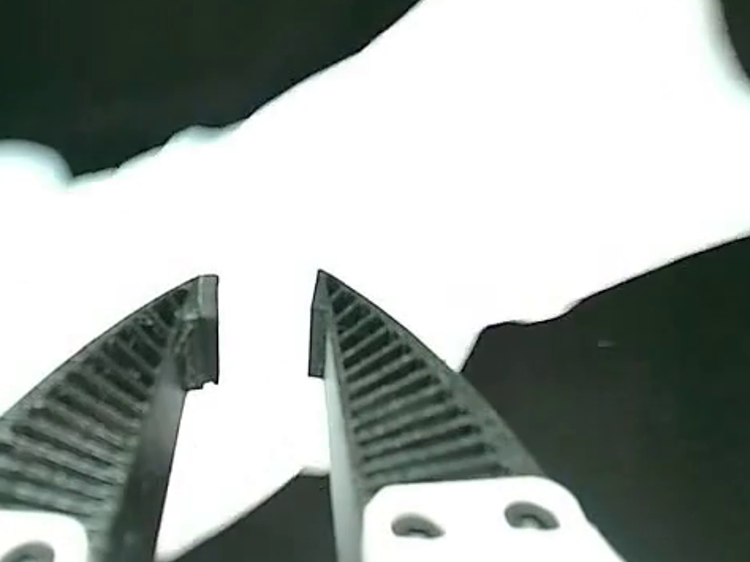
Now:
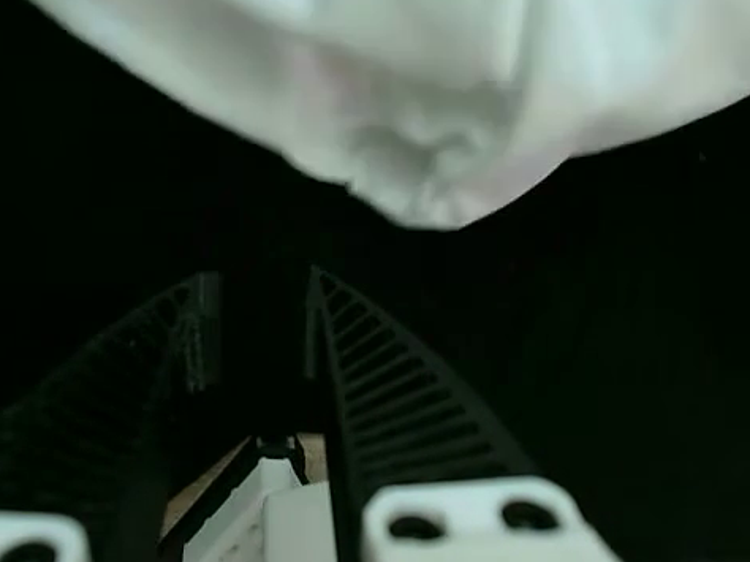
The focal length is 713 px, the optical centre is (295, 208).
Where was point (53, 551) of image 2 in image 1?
on the gripper
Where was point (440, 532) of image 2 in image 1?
on the gripper
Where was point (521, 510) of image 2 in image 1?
on the gripper
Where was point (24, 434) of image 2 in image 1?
on the gripper
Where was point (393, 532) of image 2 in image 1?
on the gripper
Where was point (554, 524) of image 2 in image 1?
on the gripper
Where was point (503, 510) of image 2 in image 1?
on the gripper
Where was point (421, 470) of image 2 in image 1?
on the gripper
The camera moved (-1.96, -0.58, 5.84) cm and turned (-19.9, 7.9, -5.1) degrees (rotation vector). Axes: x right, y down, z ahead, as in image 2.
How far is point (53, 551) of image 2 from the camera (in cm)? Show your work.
Match in image 1: it moves with the camera, so can't triangulate
Depth by eye ≈ 7.2 cm
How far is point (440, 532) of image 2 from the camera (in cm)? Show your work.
Match in image 1: it moves with the camera, so can't triangulate
Depth by eye ≈ 7.7 cm
